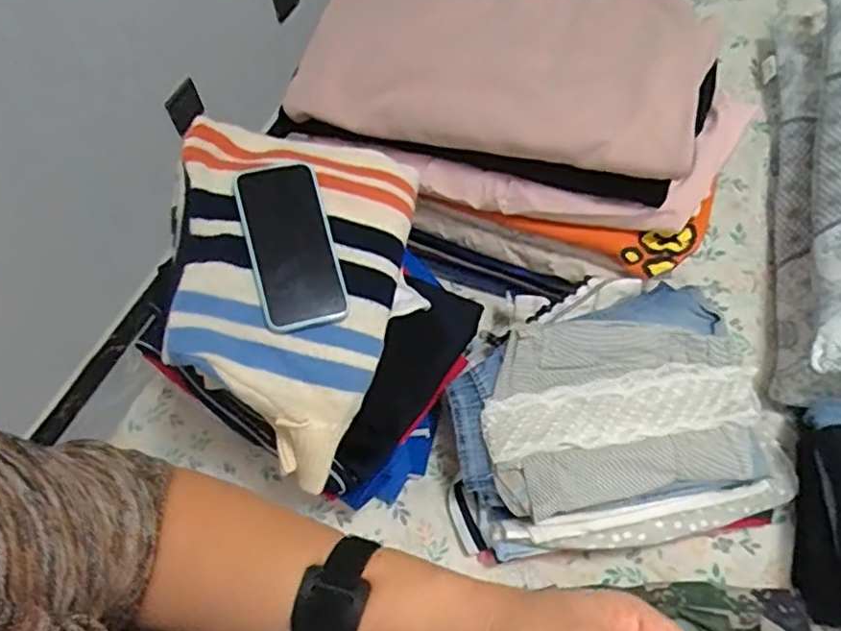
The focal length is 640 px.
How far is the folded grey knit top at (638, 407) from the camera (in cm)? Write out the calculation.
Opposite edges: (481, 417), (761, 417)
Physical span across the line of sight ≈ 34.5 cm
Span in pixels = 761 − 481 = 280 px
Distance from the camera = focal length × physical span ÷ span in pixels = 640 × 34.5 ÷ 280 = 78.9 cm
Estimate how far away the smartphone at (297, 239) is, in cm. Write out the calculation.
Opposite edges: (272, 166), (312, 327)
Physical span across the line of sight ≈ 16.5 cm
Span in pixels = √((312 − 272)² + (327 − 166)²) = 166 px
Distance from the camera = focal length × physical span ÷ span in pixels = 640 × 16.5 ÷ 166 = 63.6 cm
